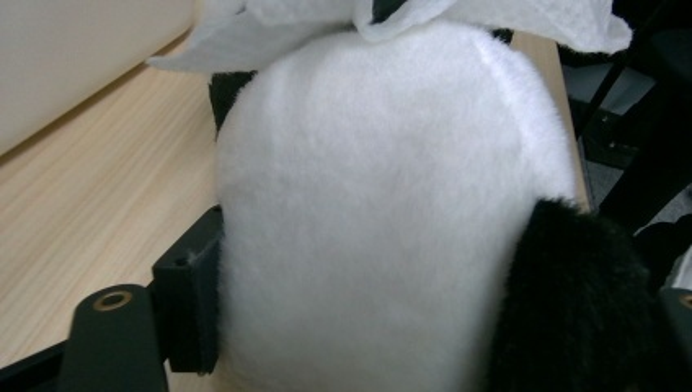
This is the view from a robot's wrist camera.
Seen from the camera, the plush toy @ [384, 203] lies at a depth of 7 centimetres.
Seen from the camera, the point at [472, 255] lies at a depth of 7 centimetres.
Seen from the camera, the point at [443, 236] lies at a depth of 7 centimetres.
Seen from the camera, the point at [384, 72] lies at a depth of 7 centimetres.
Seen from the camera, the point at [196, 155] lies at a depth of 24 centimetres.
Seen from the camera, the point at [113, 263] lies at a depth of 19 centimetres.
